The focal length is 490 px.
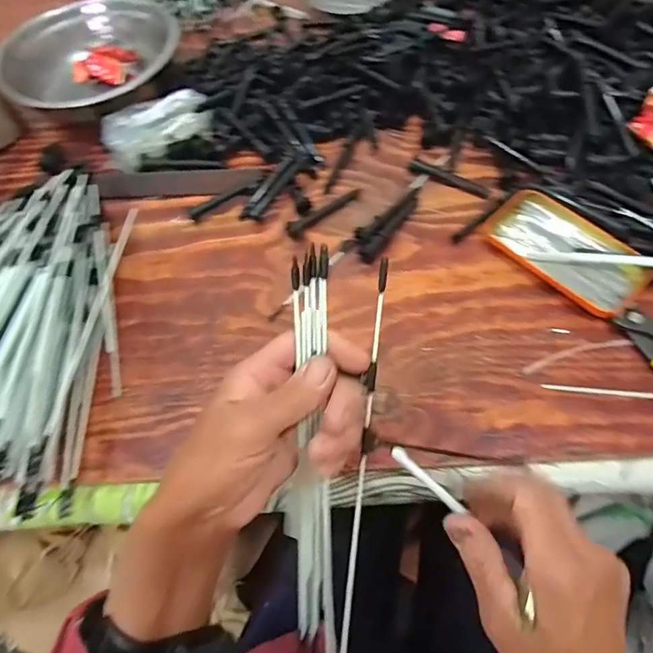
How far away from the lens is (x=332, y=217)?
51.9 centimetres

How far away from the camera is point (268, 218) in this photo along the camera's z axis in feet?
1.746

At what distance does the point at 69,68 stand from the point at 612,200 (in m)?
0.717

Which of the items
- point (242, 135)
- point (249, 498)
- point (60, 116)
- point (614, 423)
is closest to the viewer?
point (249, 498)

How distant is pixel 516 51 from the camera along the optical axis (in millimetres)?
575

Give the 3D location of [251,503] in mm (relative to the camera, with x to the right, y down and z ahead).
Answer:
(-42, 101, 285)

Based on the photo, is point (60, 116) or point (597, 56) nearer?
point (597, 56)

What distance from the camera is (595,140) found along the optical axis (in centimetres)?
49.8

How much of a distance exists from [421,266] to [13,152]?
546mm

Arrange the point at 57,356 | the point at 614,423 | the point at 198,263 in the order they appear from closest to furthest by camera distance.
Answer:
the point at 614,423, the point at 57,356, the point at 198,263

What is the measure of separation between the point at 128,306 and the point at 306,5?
1.760 ft

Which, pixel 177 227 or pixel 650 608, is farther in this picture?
pixel 650 608

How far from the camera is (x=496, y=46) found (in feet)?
1.944

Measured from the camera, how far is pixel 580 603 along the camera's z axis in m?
0.253

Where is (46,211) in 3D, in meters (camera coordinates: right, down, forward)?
(-0.259, -0.108, 0.471)

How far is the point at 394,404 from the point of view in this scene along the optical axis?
0.419 meters

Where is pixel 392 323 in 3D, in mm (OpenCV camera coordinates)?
(62, -4, 452)

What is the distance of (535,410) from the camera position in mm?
399

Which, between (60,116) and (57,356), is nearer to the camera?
(57,356)

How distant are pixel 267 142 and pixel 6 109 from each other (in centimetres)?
35.9

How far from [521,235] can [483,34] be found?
0.313m

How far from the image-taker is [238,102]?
1.967 feet

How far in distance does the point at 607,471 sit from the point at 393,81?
1.582 feet
